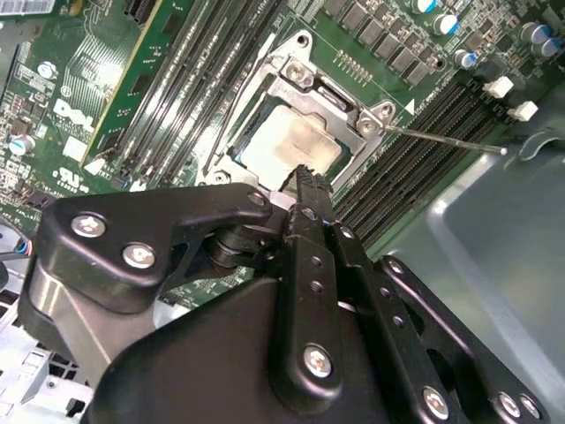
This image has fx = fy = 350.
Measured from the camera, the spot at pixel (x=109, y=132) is 16.3 centimetres away.
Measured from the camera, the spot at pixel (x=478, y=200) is 19.2 centimetres away.
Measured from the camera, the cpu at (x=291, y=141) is 18.3 centimetres away.
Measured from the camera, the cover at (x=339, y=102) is 17.5 centimetres away.
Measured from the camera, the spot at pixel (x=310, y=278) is 8.4 centimetres away.
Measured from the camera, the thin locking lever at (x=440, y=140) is 19.0 centimetres away.
